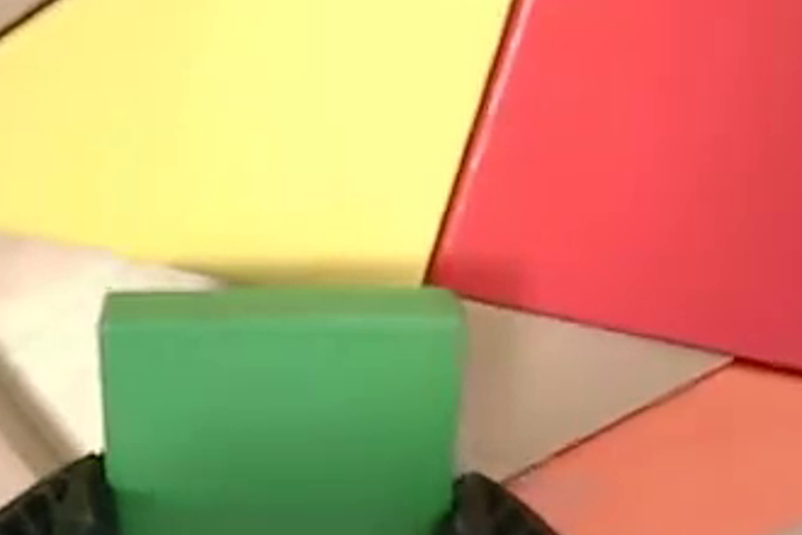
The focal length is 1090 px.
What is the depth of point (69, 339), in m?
0.132
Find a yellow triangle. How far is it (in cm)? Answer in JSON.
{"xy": [241, 108], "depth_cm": 11.4}
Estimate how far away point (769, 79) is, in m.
0.115
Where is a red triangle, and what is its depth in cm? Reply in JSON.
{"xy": [679, 176], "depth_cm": 11.9}
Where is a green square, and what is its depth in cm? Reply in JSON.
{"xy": [280, 419], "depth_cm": 11.2}
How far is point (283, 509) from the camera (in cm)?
11.6
